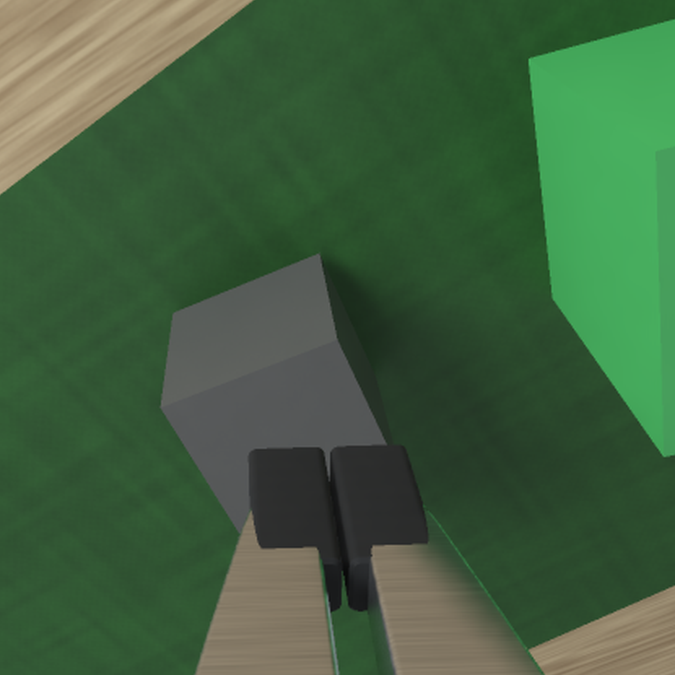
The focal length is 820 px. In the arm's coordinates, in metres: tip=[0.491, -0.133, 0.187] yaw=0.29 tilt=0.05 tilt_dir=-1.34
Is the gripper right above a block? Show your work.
Block: pixel (269, 378)
Where the gripper would land: (289, 214)
Error right in the image: about -0.007 m
Error up in the image: about -0.019 m
Image right, in the arm's axes = (cos(yaw), sin(yaw)) = (cos(0.29), sin(0.29)) = (0.958, 0.286)
Image up, in the arm's axes = (-sin(yaw), cos(yaw)) = (-0.286, 0.958)
Move = error right * image right + error up * image up = -0.007 * (0.958, 0.286) + (-0.019) * (-0.286, 0.958) = (-0.001, -0.020) m
Target = tip + move = (0.491, -0.133) + (-0.001, -0.020) = (0.490, -0.153) m
Distance to move = sqrt((-0.001)^2 + (-0.020)^2) = 0.02002 m
Lined up (within 0.02 m)? 0.02002 >= 0.02, so no
